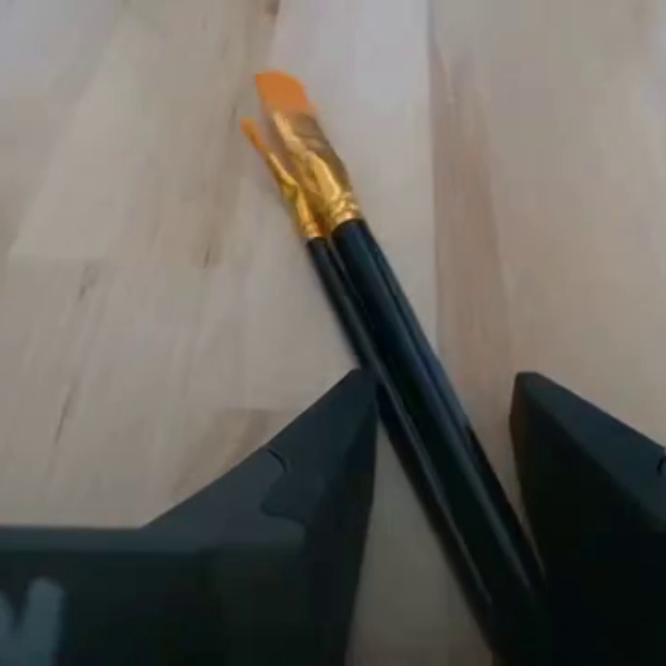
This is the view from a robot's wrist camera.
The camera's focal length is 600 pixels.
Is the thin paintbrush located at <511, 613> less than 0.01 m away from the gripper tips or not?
No

